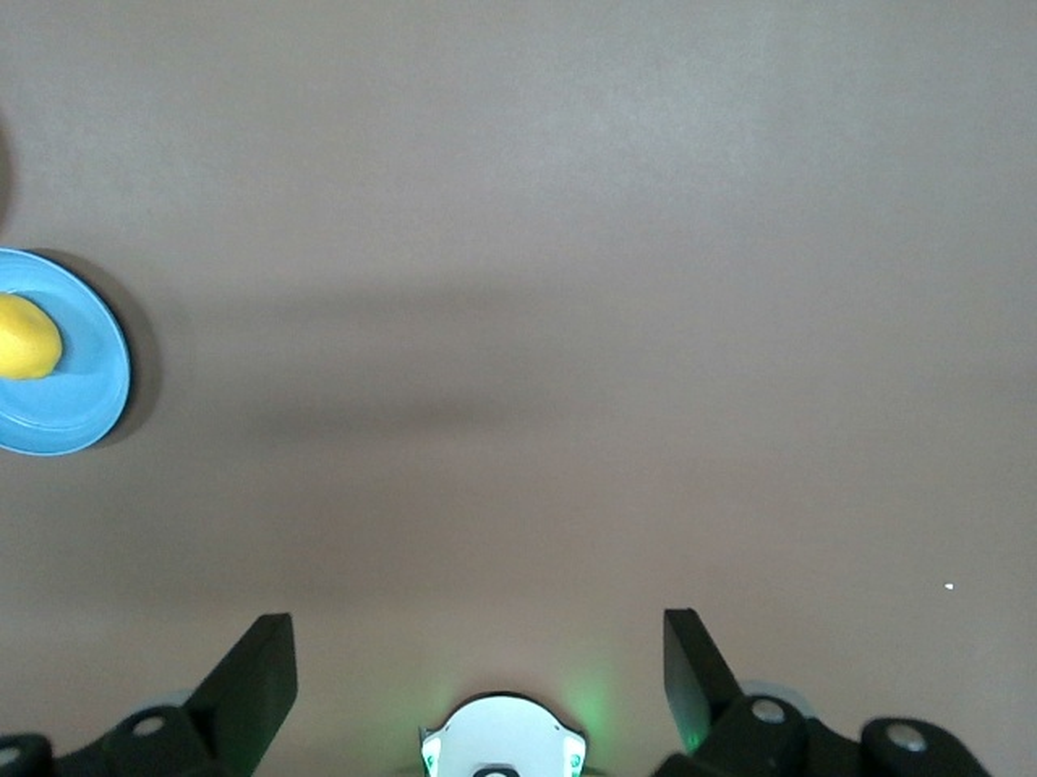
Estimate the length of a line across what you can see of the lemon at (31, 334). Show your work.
Actual size ≈ 6.7 cm
Opposite edges: (31, 303), (31, 377)
Size in pixels = 377 - 303 = 74 px
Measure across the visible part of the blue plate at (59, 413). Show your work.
Actual size ≈ 18.0 cm
Opposite edges: (64, 269), (64, 454)
Size in pixels = 454 - 269 = 185 px
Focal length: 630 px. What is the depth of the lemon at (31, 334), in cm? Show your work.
Distance = focal length × actual size / size in pixels = 630 × 6.7 / 74 = 57.0 cm
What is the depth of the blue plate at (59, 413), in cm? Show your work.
Distance = focal length × actual size / size in pixels = 630 × 18.0 / 185 = 61.3 cm
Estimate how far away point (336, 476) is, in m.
0.626
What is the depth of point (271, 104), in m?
0.524
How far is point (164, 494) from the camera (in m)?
0.639
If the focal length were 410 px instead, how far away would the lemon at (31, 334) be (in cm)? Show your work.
Distance = focal length × actual size / size in pixels = 410 × 6.7 / 74 = 37.1 cm
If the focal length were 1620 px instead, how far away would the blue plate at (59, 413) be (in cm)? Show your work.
Distance = focal length × actual size / size in pixels = 1620 × 18.0 / 185 = 157.6 cm
